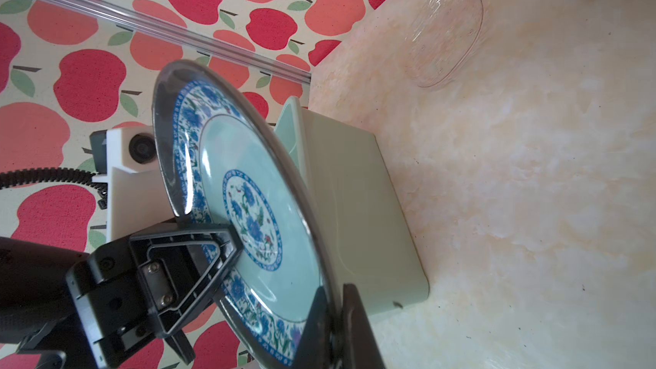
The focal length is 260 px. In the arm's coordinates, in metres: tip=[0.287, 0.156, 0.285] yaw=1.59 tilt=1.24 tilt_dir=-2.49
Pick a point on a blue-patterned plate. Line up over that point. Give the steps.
Blue-patterned plate: pixel (233, 185)
Going straight down, the gripper lands at: (606, 277)
Error right in the image ≈ -0.057 m
Error up in the image ≈ 0.050 m
Image right, in the arm's axes = (cos(yaw), sin(yaw)) = (cos(1.59), sin(1.59)) = (-0.019, 1.000)
Image up, in the arm's axes = (-sin(yaw), cos(yaw)) = (-1.000, -0.019)
Move = error right × image right + error up × image up = -0.057 × (-0.019, 1.000) + 0.050 × (-1.000, -0.019) = (-0.049, -0.058) m
Goal = tip + move = (0.287, 0.156) + (-0.049, -0.058) = (0.238, 0.098) m
Length of the move = √((-0.049)² + (-0.058)²) = 0.076 m
Lined up before moving (within 0.02 m)? 0.076 ≥ 0.02, so no
